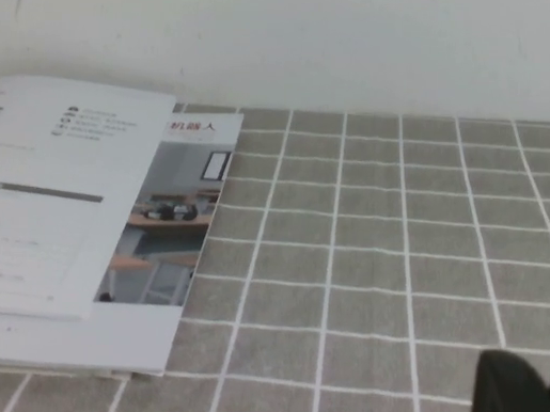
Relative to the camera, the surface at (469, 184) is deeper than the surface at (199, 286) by 9.9 cm.
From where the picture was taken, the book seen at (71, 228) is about 41.4 cm away.
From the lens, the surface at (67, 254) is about 39.5 cm away.
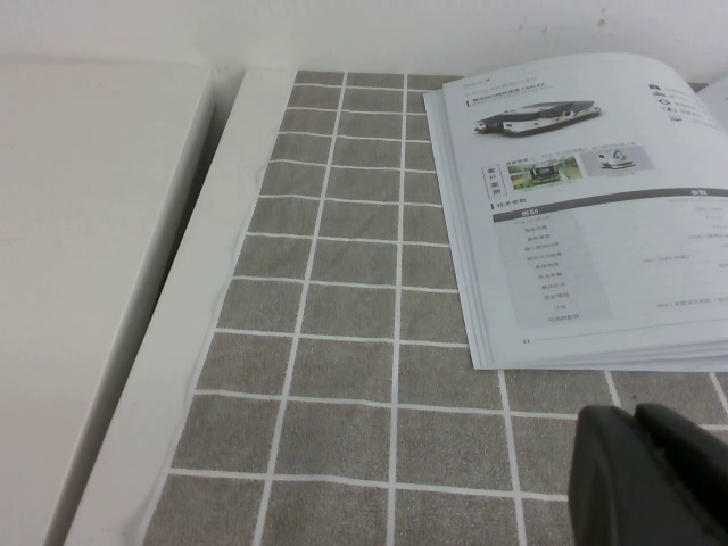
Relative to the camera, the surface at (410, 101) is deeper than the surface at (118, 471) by 25.4 cm.
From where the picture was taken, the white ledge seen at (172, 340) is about 34.8 cm away.
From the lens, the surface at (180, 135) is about 49.9 cm away.
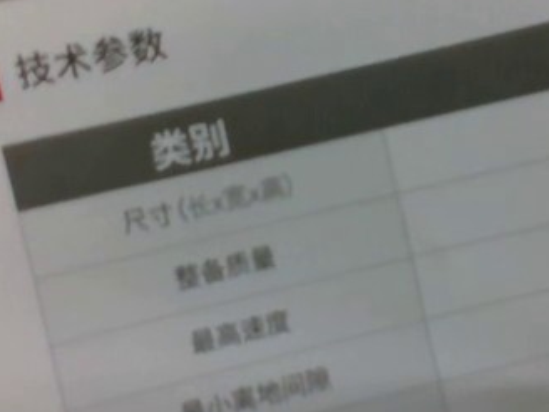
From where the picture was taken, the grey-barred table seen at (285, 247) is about 12.9 cm away.
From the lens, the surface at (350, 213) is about 12.9 cm away.
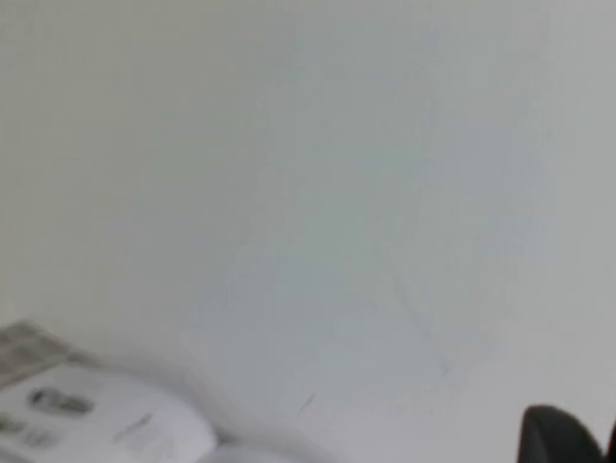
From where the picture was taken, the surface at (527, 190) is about 49.2 cm away.
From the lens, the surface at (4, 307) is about 81.5 cm away.
